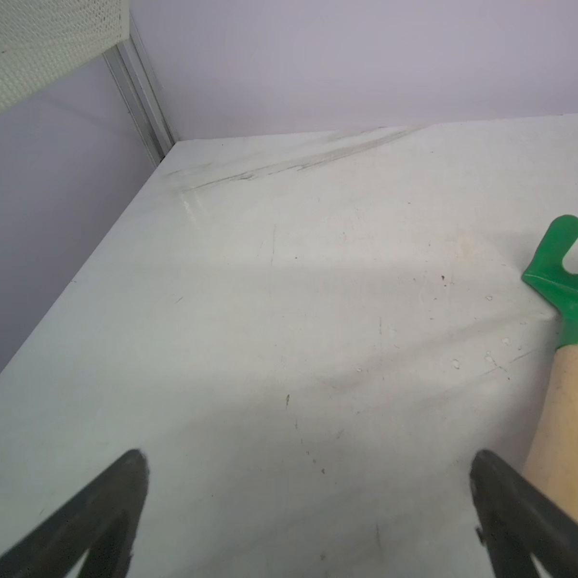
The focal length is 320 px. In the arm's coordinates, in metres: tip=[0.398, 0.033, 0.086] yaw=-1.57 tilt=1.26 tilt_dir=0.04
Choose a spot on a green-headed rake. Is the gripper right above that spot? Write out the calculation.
Green-headed rake: pixel (567, 389)
Going straight down, the gripper lands at: (332, 523)
Error right in the picture ≈ 0.110 m
Error up in the picture ≈ 0.040 m
Picture right, in the arm's axes = (cos(yaw), sin(yaw)) = (cos(-1.57), sin(-1.57)) = (0.001, -1.000)
Picture up, in the arm's axes = (-sin(yaw), cos(yaw)) = (1.000, 0.001)
Move = error right * picture right + error up * picture up = 0.110 * (0.001, -1.000) + 0.040 * (1.000, 0.001) = (0.040, -0.110) m
Goal = tip + move = (0.398, 0.033) + (0.040, -0.110) = (0.438, -0.077) m
Length of the move = sqrt(0.040^2 + (-0.110)^2) = 0.117 m
Lined up (within 0.02 m)? 0.117 >= 0.02, so no
